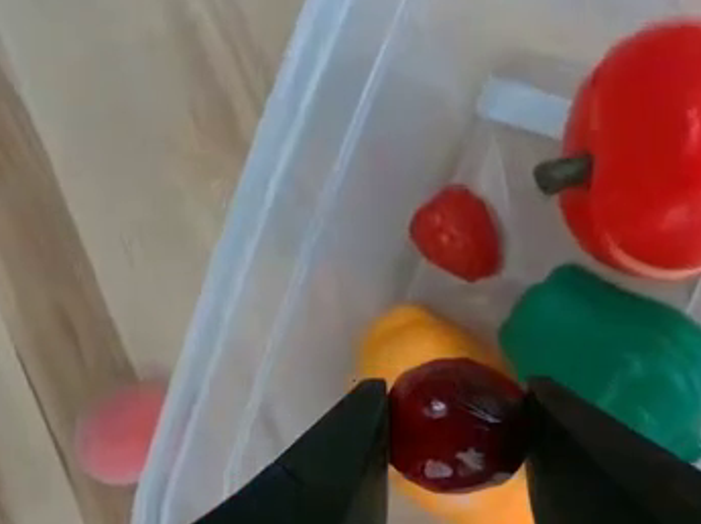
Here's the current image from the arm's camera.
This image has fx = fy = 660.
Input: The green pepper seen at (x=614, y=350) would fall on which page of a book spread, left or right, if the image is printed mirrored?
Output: left
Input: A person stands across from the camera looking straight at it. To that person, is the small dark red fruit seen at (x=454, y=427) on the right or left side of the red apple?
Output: right
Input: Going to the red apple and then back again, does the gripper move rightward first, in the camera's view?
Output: yes
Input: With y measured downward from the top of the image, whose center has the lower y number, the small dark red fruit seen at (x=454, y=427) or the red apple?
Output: the red apple
